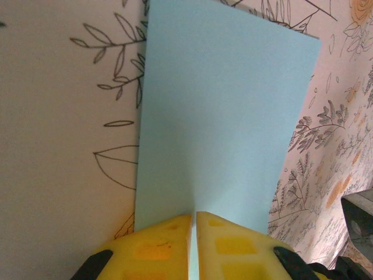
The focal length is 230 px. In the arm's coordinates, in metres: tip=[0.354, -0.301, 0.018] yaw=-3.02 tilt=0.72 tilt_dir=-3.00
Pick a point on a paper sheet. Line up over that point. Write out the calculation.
Paper sheet: at (227, 116)
Spot straight below the gripper: (191, 221)
Error right in the picture ~ 0.017 m
Error up in the picture ~ 0.043 m
Picture right, in the arm's axes = (cos(yaw), sin(yaw)) = (cos(-3.02), sin(-3.02)) = (-0.993, -0.121)
Picture up, in the arm's axes = (-sin(yaw), cos(yaw)) = (0.121, -0.993)
Move = error right * picture right + error up * picture up = 0.017 * (-0.993, -0.121) + 0.043 * (0.121, -0.993) = (-0.012, -0.045) m
Target = tip + move = (0.354, -0.301) + (-0.012, -0.045) = (0.342, -0.346) m
Length of the move = sqrt((-0.012)**2 + (-0.045)**2) = 0.047 m
Lined up to begin with (within 0.02 m)? 0.047 >= 0.02, so no
